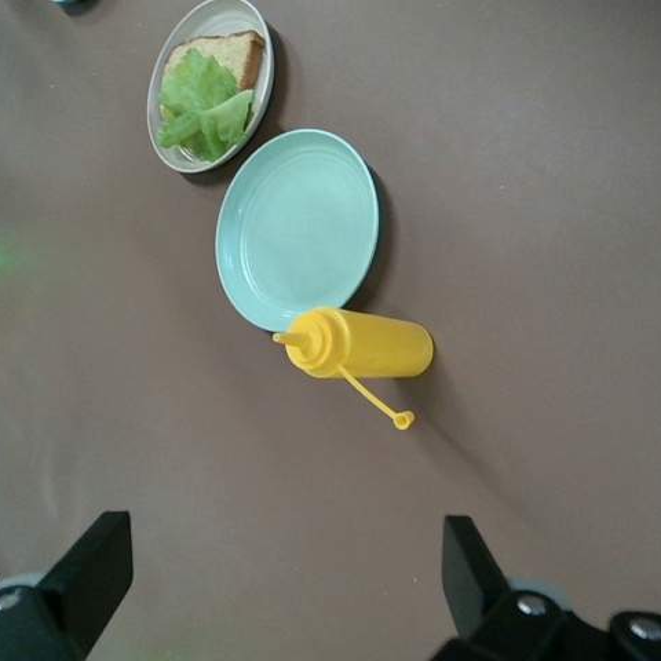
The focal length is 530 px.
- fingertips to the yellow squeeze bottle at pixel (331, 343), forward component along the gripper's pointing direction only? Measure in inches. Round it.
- 7 in.
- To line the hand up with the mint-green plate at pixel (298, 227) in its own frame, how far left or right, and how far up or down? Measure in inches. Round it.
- 1 in left, then 5 in up.
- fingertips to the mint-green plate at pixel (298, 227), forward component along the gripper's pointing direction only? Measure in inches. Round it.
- 15 in.
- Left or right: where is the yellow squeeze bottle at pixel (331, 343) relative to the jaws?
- Right.
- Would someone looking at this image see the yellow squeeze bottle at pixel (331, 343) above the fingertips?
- Yes.
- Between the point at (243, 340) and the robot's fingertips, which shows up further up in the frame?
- The point at (243, 340).
